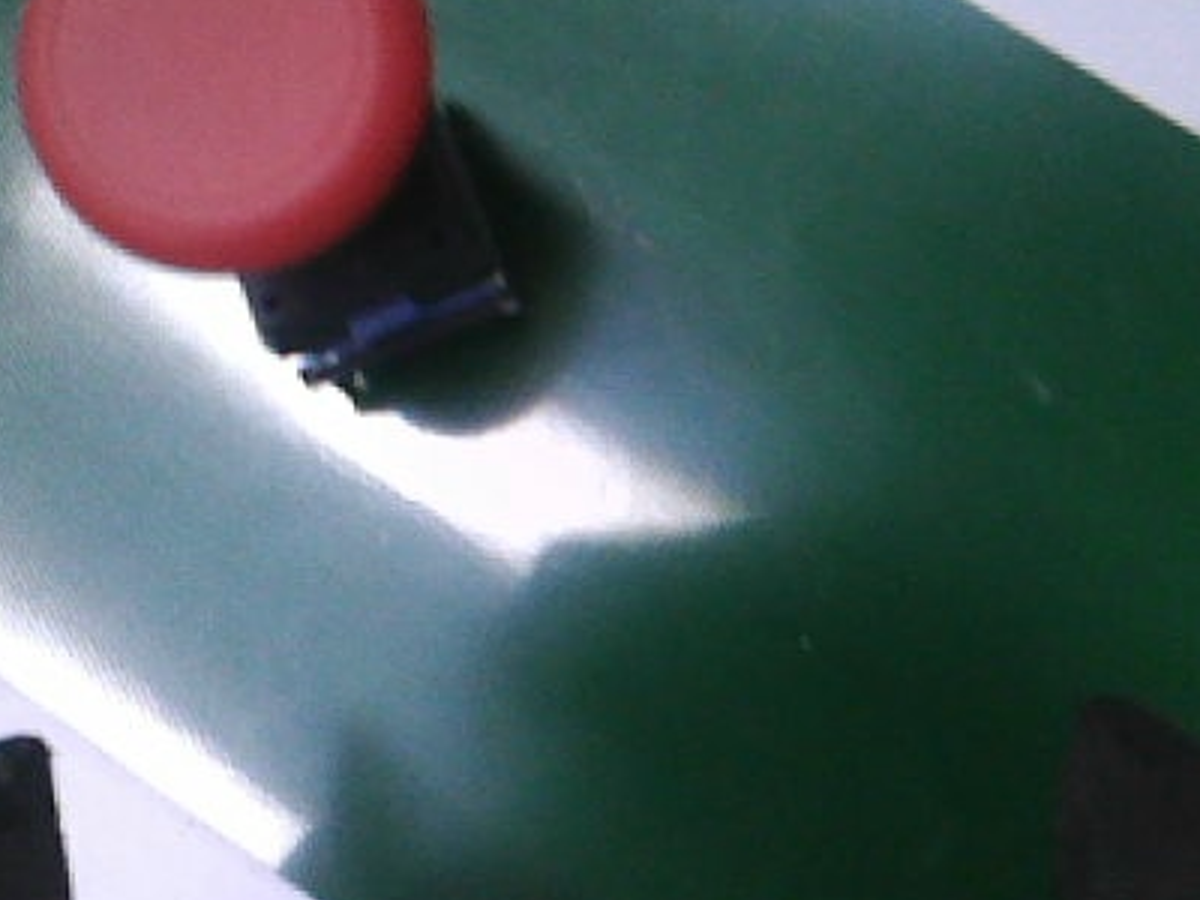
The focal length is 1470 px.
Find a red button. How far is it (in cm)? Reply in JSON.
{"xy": [229, 31], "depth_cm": 13.3}
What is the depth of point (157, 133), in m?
0.133
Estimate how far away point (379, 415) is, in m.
0.201
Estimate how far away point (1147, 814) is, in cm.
9.9
